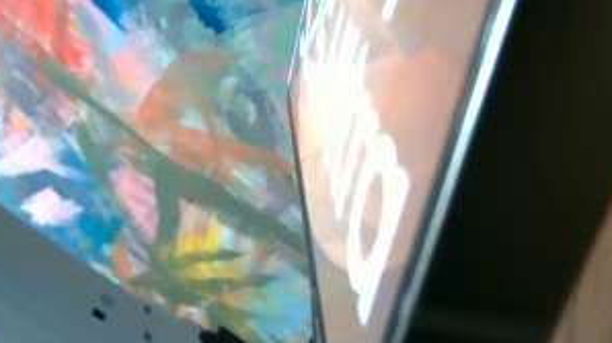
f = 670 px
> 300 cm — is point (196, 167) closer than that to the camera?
yes
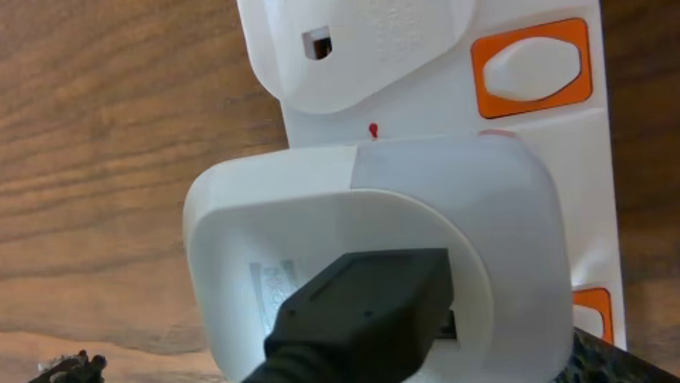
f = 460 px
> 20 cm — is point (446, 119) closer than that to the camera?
yes
